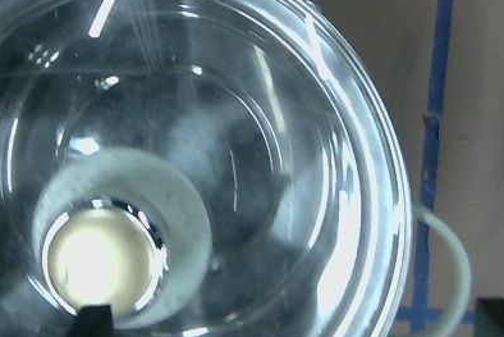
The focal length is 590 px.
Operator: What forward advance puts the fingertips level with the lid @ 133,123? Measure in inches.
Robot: 7.8
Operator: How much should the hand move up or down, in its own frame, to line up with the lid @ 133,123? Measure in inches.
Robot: up: 0.8
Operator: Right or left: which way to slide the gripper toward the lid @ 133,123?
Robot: left
